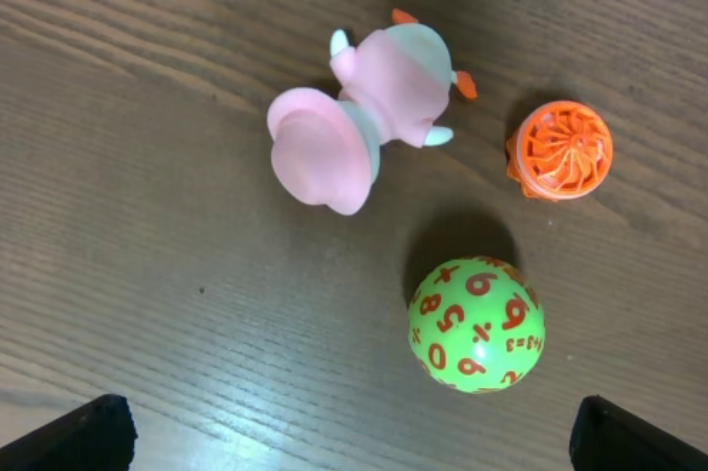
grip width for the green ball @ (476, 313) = 0.060 meters.
